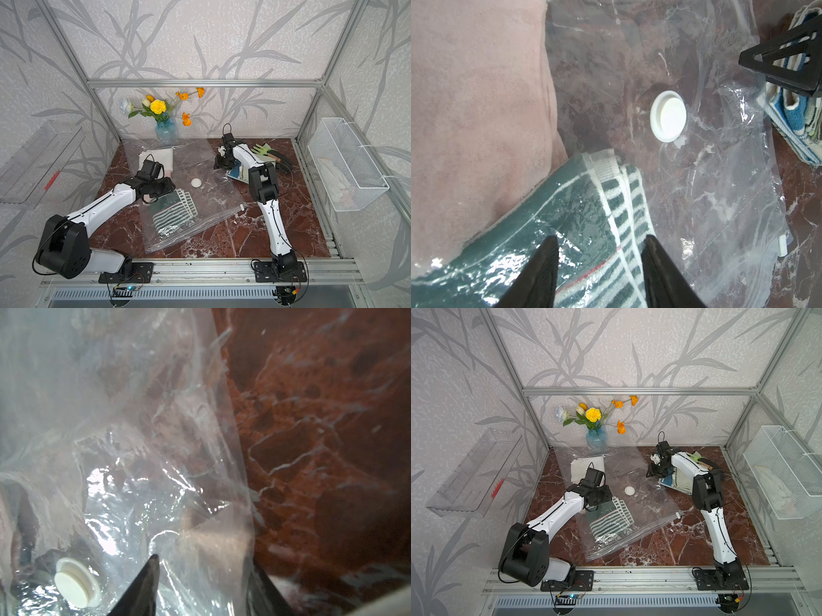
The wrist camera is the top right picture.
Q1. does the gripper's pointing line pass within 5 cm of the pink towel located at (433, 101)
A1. No.

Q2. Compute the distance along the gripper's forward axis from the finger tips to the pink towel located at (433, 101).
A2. Roughly 3.9 cm.

